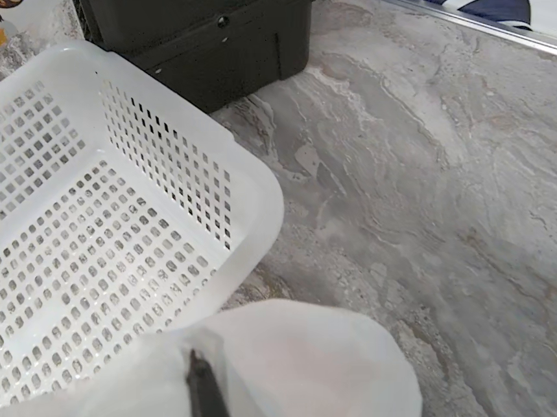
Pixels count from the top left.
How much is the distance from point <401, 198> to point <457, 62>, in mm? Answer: 165 mm
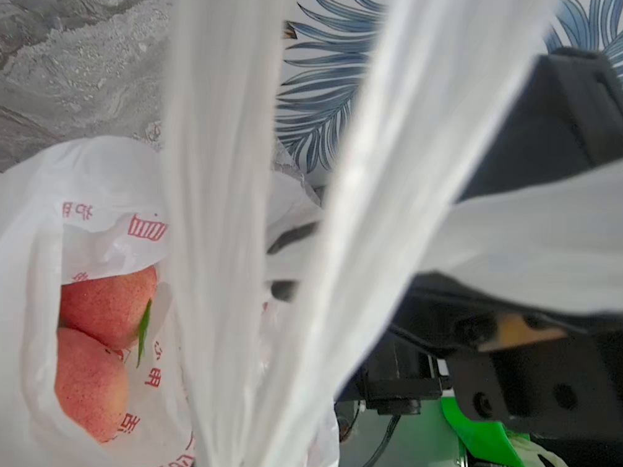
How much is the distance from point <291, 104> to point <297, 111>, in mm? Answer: 14 mm
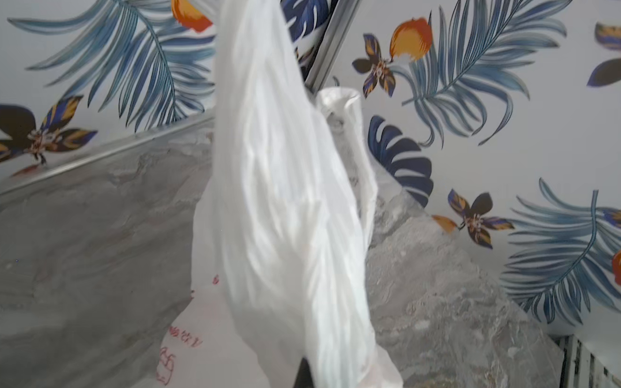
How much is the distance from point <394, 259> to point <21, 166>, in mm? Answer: 520 mm
